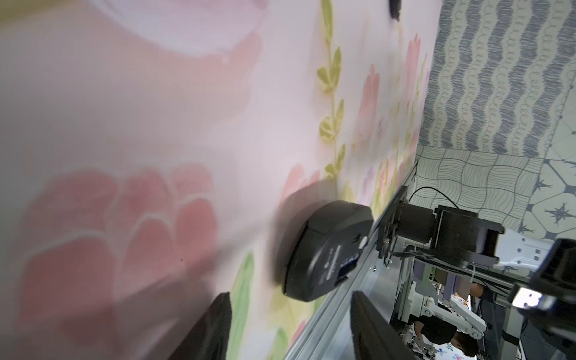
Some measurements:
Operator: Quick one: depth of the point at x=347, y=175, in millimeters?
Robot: About 209 mm.
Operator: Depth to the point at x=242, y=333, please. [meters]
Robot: About 0.124 m.
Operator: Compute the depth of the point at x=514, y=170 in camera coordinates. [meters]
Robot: About 0.560 m.
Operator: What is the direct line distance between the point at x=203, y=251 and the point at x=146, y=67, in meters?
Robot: About 0.064 m.
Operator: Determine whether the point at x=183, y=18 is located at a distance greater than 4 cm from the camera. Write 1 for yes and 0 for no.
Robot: 1
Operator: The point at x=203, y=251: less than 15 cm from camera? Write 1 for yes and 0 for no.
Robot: 1
